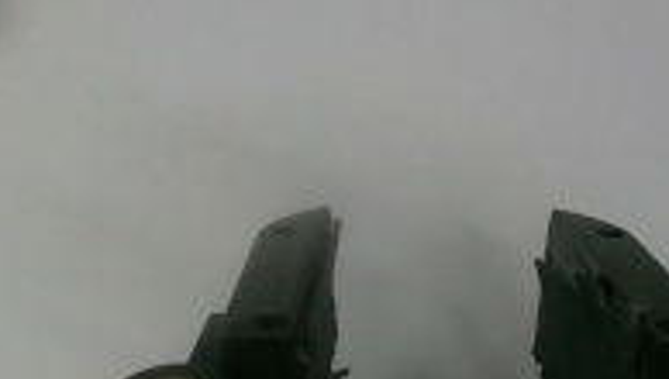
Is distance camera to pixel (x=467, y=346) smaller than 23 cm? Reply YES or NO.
YES.

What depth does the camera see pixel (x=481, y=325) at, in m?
0.135 m from the camera.

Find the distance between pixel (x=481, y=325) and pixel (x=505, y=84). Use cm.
5.8 cm

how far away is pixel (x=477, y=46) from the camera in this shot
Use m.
Somewhere near 0.172 m.

